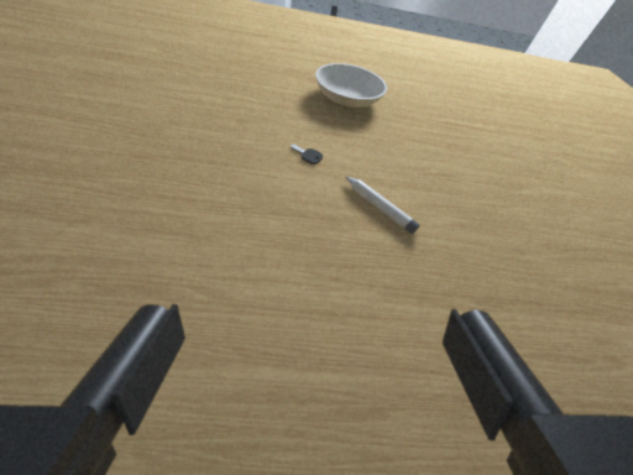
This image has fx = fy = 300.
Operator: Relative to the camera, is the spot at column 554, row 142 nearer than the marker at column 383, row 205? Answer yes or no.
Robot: no
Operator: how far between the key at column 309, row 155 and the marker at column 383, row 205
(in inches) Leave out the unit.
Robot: 4
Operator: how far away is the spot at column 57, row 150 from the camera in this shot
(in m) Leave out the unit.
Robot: 0.30
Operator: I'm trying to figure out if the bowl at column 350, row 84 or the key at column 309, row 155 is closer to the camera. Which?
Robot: key
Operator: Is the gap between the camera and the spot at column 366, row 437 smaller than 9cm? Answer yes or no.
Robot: no
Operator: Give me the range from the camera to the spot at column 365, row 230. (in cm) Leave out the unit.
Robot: 30
